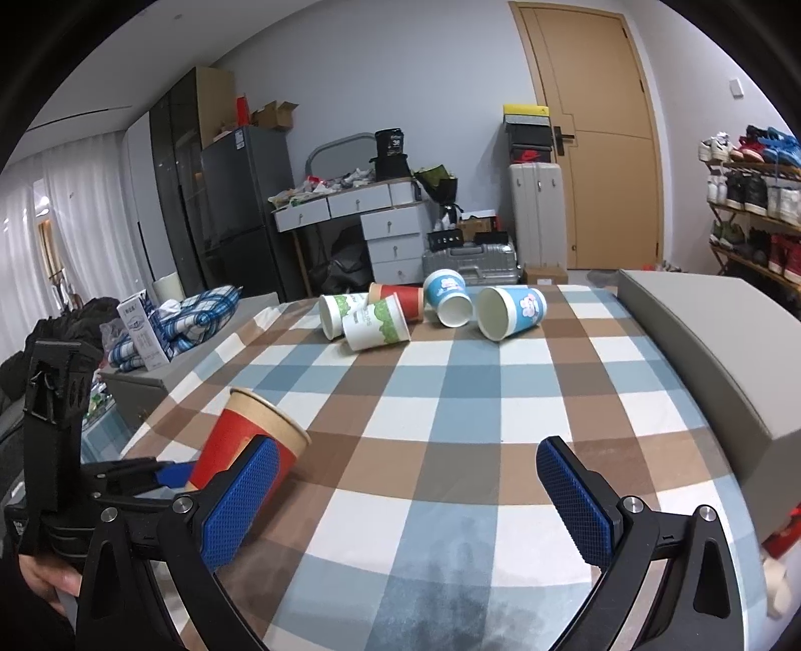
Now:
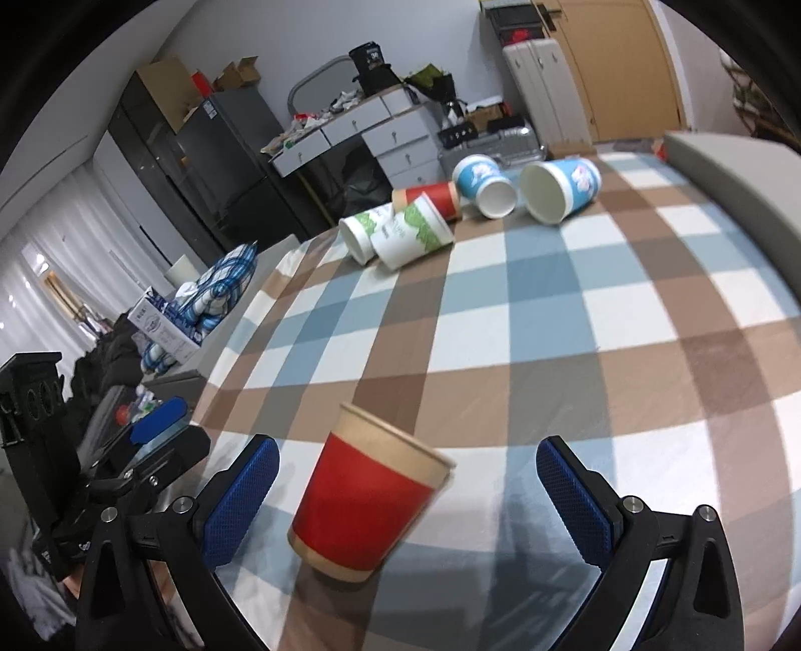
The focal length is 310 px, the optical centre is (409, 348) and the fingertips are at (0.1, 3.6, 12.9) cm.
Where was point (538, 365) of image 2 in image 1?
[450, 446]
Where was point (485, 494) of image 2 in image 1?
[389, 531]
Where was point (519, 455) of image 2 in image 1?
[420, 508]
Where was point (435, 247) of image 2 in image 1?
[393, 340]
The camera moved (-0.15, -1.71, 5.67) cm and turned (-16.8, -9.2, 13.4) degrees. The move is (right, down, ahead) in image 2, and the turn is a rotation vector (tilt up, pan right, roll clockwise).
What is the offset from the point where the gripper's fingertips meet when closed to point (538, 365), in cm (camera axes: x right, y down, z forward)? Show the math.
Match in image 1: (450, 446)
Lens distortion: too large to triangulate
Depth ≈ 19.1 cm
Right of the camera ≈ 8.5 cm
Down from the camera ≈ 1.1 cm
Offset = (right, down, depth) - fingertips = (8.5, 1.1, 19.1) - (0.1, 3.6, 12.9) = (8.4, -2.5, 6.2) cm
Between the fingers? no
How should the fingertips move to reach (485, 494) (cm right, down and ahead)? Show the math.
Match in image 1: (389, 531)
Lens distortion: too large to triangulate
Depth ≈ 15.2 cm
Right of the camera ≈ 4.2 cm
Down from the camera ≈ 8.0 cm
Offset = (right, down, depth) - fingertips = (4.2, 8.0, 15.2) - (0.1, 3.6, 12.9) = (4.1, 4.4, 2.3) cm
Between the fingers? no
